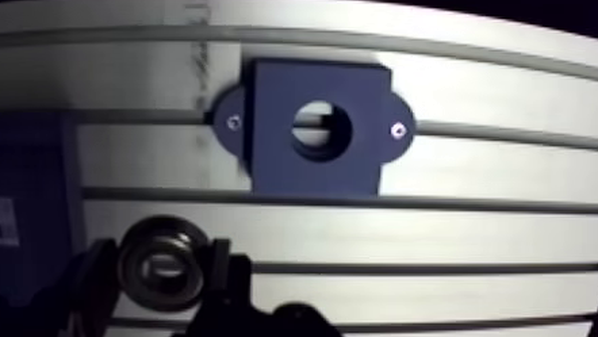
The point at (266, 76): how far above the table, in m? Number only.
0.025
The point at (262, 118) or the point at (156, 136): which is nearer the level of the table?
point at (156, 136)
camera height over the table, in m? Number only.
0.299
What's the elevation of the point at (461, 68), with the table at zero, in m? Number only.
0.000
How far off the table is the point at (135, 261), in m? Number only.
0.148
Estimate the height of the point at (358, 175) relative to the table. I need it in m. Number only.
0.025
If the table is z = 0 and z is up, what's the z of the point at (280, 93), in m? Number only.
0.025
